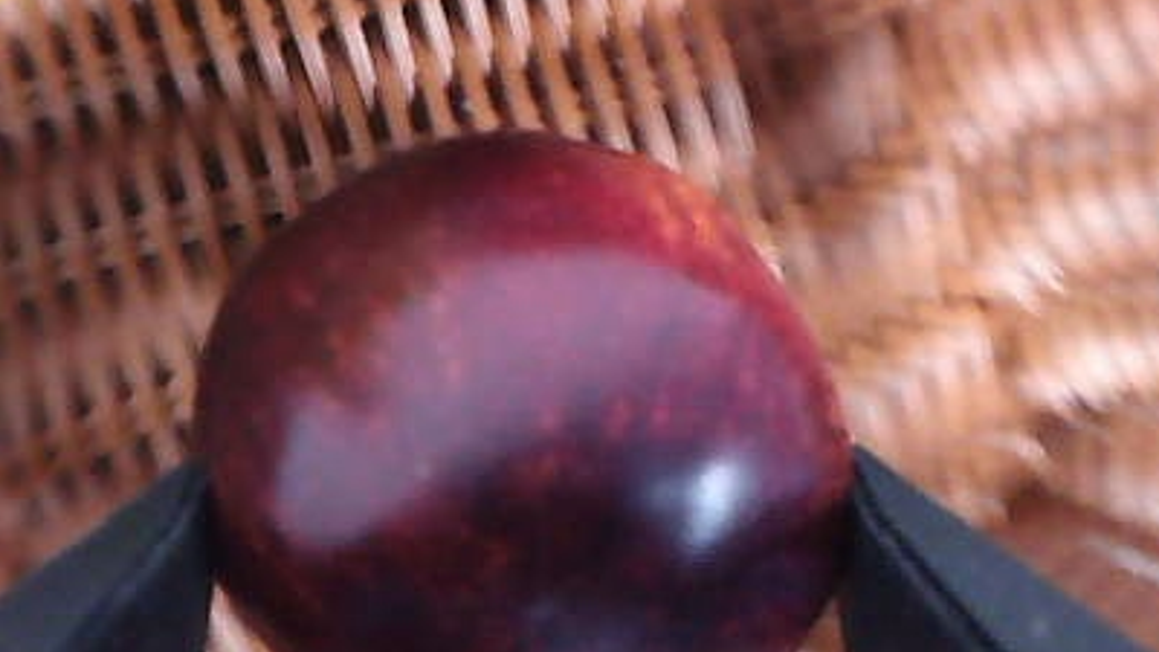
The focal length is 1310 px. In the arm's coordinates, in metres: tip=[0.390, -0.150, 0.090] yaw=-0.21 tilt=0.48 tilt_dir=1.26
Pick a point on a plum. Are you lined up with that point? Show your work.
Plum: pixel (522, 482)
Going straight down, the gripper lands at: (539, 492)
Gap right in the image ≈ -0.003 m
Gap up in the image ≈ 0.003 m
Image right, in the arm's axes = (cos(yaw), sin(yaw)) = (cos(-0.21), sin(-0.21)) = (0.978, -0.208)
Image up, in the arm's axes = (-sin(yaw), cos(yaw)) = (0.208, 0.978)
Move = gap right · image right + gap up · image up = -0.003 · (0.978, -0.208) + 0.003 · (0.208, 0.978) = (-0.002, 0.004) m
Goal = tip + move = (0.390, -0.150) + (-0.002, 0.004) = (0.388, -0.146) m
Distance to move = √((-0.002)² + 0.004²) = 0.004 m
Lined up (within 0.02 m)? 0.004 < 0.02, so yes
